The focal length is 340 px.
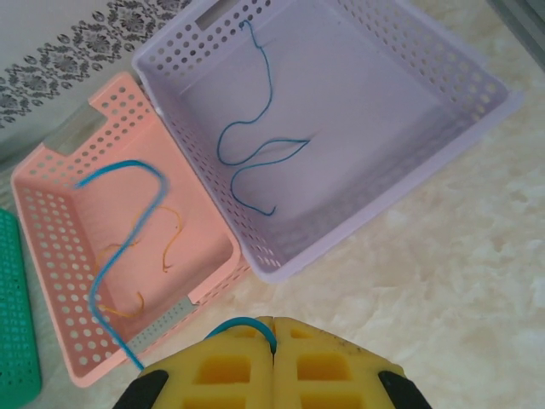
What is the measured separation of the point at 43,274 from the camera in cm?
36.3

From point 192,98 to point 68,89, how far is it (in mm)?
214

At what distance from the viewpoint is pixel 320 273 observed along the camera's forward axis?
34.6 cm

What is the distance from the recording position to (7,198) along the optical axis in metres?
0.546

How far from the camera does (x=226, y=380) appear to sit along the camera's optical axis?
0.073 m

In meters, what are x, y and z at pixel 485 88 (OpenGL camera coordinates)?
(0.177, 0.100, -0.276)

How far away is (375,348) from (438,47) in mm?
280

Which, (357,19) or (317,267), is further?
(357,19)

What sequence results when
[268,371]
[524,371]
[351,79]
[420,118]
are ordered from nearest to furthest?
[268,371], [524,371], [420,118], [351,79]

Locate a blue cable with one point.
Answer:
[126, 163]

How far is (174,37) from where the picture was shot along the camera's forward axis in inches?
16.27

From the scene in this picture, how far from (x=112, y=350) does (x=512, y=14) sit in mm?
578

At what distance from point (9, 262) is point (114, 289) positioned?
0.176m

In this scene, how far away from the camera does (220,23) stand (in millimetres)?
430

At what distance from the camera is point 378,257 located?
13.03 inches

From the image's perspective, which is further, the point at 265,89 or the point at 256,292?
the point at 265,89

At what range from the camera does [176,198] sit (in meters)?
0.427

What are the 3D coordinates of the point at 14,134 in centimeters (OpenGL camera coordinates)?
(-43.9, 12.5, -56.3)
